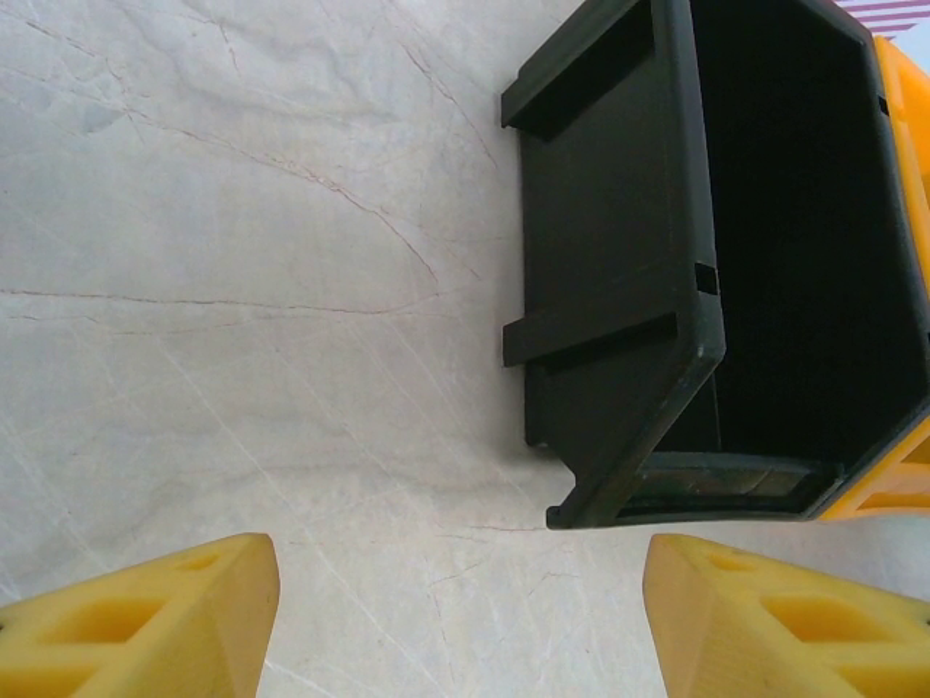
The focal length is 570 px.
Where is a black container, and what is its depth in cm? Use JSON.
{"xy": [718, 341], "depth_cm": 12.6}
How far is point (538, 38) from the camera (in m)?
0.236
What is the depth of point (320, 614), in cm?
14.6
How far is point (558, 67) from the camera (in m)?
0.182
